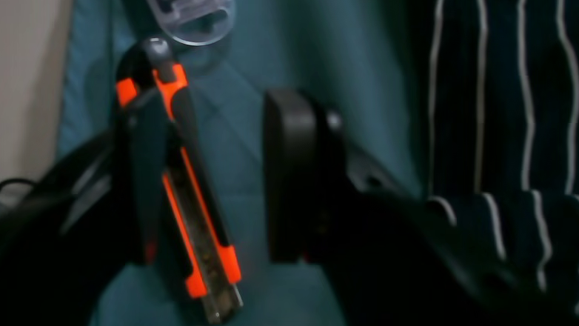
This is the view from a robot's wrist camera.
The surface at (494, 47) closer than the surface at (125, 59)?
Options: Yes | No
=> No
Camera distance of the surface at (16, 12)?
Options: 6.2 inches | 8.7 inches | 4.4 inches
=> 8.7 inches
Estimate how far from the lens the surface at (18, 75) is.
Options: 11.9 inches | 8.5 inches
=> 8.5 inches
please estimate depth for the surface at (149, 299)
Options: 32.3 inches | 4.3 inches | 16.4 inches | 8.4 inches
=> 8.4 inches
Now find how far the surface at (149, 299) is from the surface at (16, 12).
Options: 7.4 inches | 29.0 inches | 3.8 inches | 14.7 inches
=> 7.4 inches
